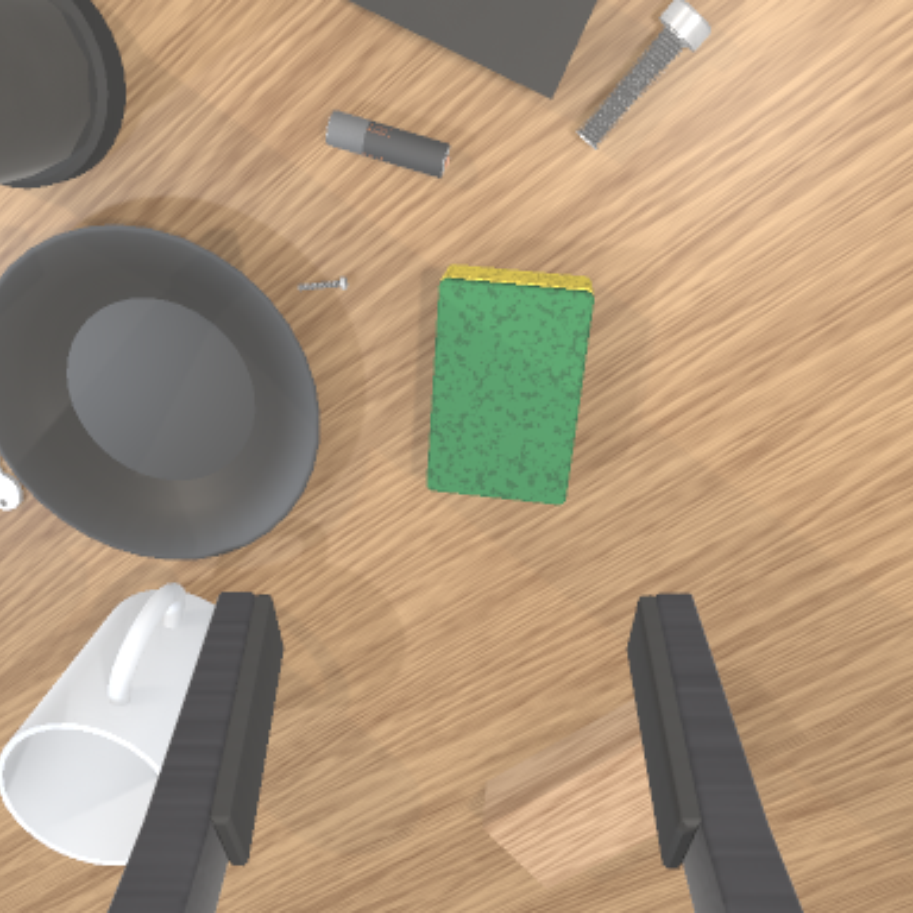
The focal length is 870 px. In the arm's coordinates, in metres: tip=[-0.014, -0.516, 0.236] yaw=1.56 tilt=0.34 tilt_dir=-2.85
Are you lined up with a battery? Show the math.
Battery: pixel (388, 143)
Going straight down, the gripper lands at: (528, 207)
Error right in the picture: about -0.057 m
Error up in the picture: about 0.026 m
Picture right, in the arm's axes = (cos(yaw), sin(yaw)) = (cos(1.56), sin(1.56)) = (0.011, 1.000)
Picture up, in the arm's axes = (-sin(yaw), cos(yaw)) = (-1.000, 0.011)
Move = error right * picture right + error up * picture up = -0.057 * (0.011, 1.000) + 0.026 * (-1.000, 0.011) = (-0.027, -0.057) m
Target = tip + move = (-0.014, -0.516) + (-0.027, -0.057) = (-0.041, -0.573) m
Distance to move = sqrt((-0.027)^2 + (-0.057)^2) = 0.063 m
Lined up (within 0.02 m)? 0.063 >= 0.02, so no
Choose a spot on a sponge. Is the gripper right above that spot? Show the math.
Sponge: pixel (507, 381)
Going straight down, the gripper lands at: (528, 207)
Error right in the picture: about -0.006 m
Error up in the picture: about -0.068 m
Picture right, in the arm's axes = (cos(yaw), sin(yaw)) = (cos(1.56), sin(1.56)) = (0.011, 1.000)
Picture up, in the arm's axes = (-sin(yaw), cos(yaw)) = (-1.000, 0.011)
Move = error right * picture right + error up * picture up = -0.006 * (0.011, 1.000) + (-0.068) * (-1.000, 0.011) = (0.068, -0.007) m
Target = tip + move = (-0.014, -0.516) + (0.068, -0.007) = (0.054, -0.523) m
Distance to move = sqrt(0.068^2 + (-0.007)^2) = 0.068 m
Lined up (within 0.02 m)? 0.068 >= 0.02, so no
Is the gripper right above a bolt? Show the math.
Bolt: pixel (647, 67)
Going straight down, the gripper lands at: (528, 207)
Error right in the picture: about 0.044 m
Error up in the picture: about 0.054 m
Picture right, in the arm's axes = (cos(yaw), sin(yaw)) = (cos(1.56), sin(1.56)) = (0.011, 1.000)
Picture up, in the arm's axes = (-sin(yaw), cos(yaw)) = (-1.000, 0.011)
Move = error right * picture right + error up * picture up = 0.044 * (0.011, 1.000) + 0.054 * (-1.000, 0.011) = (-0.054, 0.045) m
Target = tip + move = (-0.014, -0.516) + (-0.054, 0.045) = (-0.068, -0.471) m
Distance to move = sqrt((-0.054)^2 + 0.045^2) = 0.070 m
Lined up (within 0.02 m)? 0.070 >= 0.02, so no
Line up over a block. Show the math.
Block: pixel (574, 800)
Going straight down, the gripper lands at: (528, 207)
Error right in the picture: about 0.036 m
Error up in the picture: about -0.304 m
Picture right, in the arm's axes = (cos(yaw), sin(yaw)) = (cos(1.56), sin(1.56)) = (0.011, 1.000)
Picture up, in the arm's axes = (-sin(yaw), cos(yaw)) = (-1.000, 0.011)
Move = error right * picture right + error up * picture up = 0.036 * (0.011, 1.000) + (-0.304) * (-1.000, 0.011) = (0.304, 0.033) m
Target = tip + move = (-0.014, -0.516) + (0.304, 0.033) = (0.290, -0.483) m
Distance to move = sqrt(0.304^2 + 0.033^2) = 0.306 m
Already lined up (within 0.02 m)? 0.306 >= 0.02, so no
